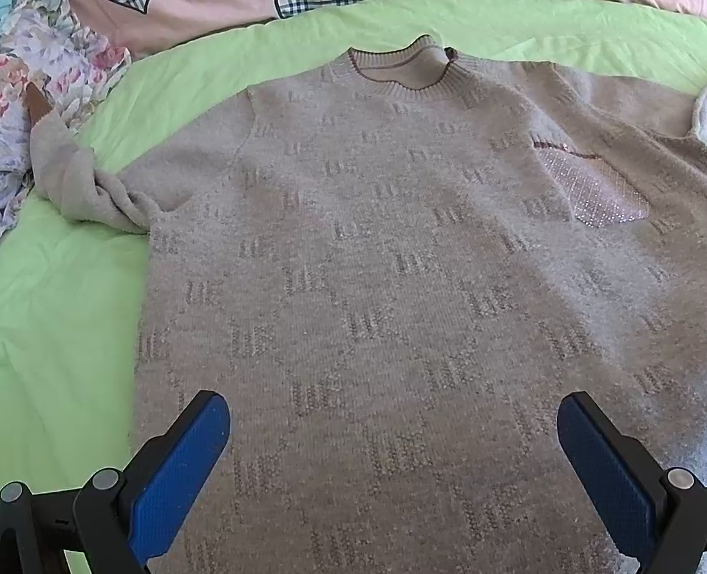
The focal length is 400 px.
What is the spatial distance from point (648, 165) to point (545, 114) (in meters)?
0.107

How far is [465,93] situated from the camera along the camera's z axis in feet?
1.095

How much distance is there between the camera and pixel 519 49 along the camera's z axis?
1.346 ft

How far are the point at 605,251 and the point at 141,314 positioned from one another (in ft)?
1.016

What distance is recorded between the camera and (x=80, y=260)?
0.967 feet

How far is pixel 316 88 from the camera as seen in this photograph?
1.220 ft

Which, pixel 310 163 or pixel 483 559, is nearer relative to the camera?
pixel 483 559

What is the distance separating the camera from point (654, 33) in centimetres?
41.4

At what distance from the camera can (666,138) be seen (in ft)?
0.858

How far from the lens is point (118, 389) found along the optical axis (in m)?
0.216

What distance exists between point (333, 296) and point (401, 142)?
0.155 meters

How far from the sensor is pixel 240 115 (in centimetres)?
36.6

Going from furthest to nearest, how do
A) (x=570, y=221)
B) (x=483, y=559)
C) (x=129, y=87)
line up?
(x=129, y=87) → (x=570, y=221) → (x=483, y=559)

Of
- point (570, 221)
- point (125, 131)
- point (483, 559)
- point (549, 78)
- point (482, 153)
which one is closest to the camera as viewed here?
point (483, 559)

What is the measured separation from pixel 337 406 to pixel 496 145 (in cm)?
23.4

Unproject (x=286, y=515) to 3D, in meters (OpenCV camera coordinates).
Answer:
(-0.033, 0.106, 0.160)

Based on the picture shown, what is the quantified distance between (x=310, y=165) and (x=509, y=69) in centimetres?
26.7

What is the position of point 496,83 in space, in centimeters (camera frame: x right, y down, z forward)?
(13.3, -19.6, 32.5)

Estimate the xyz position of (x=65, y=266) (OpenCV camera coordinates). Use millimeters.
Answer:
(-266, -17, 294)

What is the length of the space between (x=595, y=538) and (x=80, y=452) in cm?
28.8

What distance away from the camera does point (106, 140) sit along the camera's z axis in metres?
0.415

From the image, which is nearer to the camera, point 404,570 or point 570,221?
point 404,570

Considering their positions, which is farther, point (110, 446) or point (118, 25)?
point (118, 25)
